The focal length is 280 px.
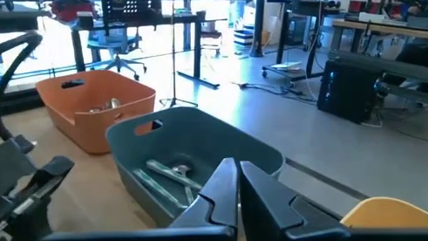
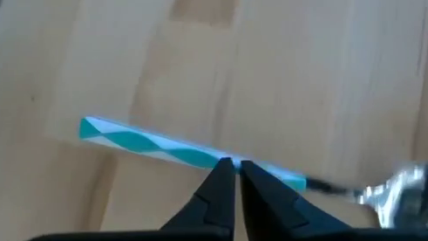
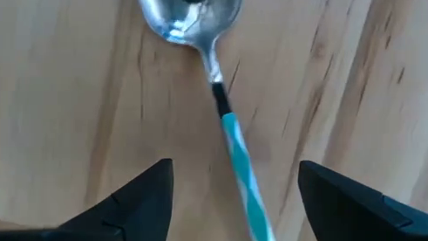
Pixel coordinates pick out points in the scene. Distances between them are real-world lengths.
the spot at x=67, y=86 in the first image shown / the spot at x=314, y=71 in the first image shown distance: 3.4 metres
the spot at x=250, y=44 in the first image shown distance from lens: 4.9 metres
